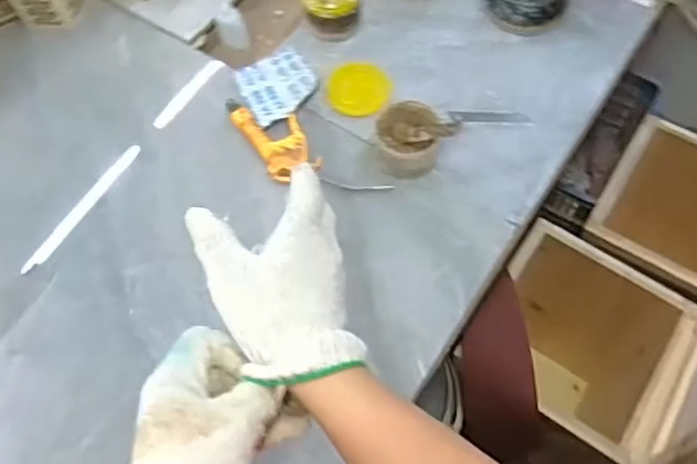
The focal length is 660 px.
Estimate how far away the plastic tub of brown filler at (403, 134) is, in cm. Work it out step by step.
Endpoints: (407, 100), (407, 178)
Actual span ~ 9.2 cm
Apparent span = 178 - 100 = 78 px
Depth = focal length * actual span / apparent span = 660 * 9.2 / 78 = 77.8 cm
